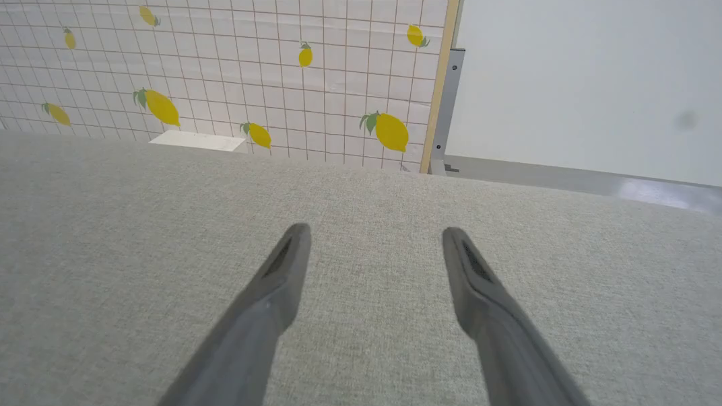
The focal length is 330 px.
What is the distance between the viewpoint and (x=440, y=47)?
661 millimetres

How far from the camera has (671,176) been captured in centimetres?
91.4

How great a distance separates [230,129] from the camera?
2.748ft

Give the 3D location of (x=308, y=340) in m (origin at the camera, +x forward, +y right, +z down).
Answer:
(0.143, -0.023, 0.060)

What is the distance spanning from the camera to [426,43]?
66.0 centimetres

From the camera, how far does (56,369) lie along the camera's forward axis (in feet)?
0.411

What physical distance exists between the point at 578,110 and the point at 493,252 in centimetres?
85.8

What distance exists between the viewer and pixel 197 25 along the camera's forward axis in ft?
2.320

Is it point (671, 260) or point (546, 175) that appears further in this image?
point (546, 175)

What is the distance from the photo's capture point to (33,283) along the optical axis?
0.524 feet

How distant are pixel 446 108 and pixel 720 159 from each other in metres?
0.780

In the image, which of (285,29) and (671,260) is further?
(285,29)

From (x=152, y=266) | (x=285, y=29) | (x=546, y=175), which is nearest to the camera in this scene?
(x=152, y=266)

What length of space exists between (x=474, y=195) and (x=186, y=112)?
80.1 centimetres

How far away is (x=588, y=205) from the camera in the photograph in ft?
0.909

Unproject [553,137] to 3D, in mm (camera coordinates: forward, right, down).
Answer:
(902, 533, -182)

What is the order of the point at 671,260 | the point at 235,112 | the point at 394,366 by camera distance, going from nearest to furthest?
the point at 394,366 < the point at 671,260 < the point at 235,112

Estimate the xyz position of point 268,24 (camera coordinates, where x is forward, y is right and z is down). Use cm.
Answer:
(68.6, -19.3, -37.3)

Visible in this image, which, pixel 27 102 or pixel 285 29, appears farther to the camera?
pixel 27 102

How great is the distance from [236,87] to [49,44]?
1.591 ft

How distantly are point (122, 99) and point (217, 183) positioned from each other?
0.806 m

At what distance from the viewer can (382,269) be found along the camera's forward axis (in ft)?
0.600

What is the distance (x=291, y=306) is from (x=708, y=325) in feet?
0.758
